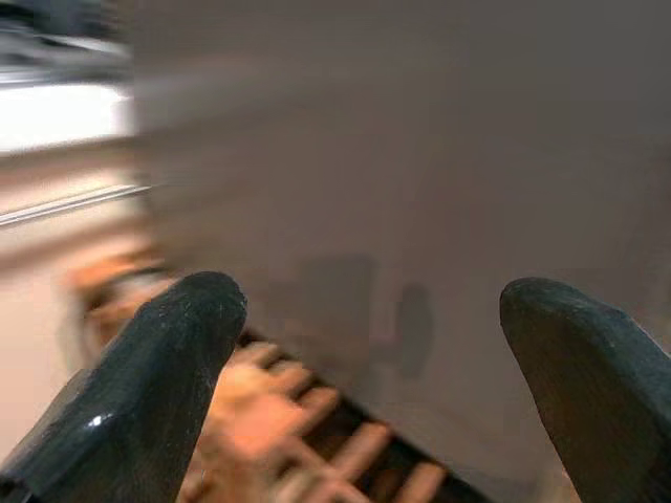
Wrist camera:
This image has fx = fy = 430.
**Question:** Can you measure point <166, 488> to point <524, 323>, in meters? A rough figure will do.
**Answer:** about 0.07 m

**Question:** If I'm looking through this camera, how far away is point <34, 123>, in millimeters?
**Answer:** about 320 mm

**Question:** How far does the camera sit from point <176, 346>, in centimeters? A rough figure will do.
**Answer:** about 7 cm

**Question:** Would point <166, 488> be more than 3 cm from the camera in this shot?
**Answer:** yes

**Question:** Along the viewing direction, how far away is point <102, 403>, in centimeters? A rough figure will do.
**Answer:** about 6 cm

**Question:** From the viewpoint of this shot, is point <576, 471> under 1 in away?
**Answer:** no

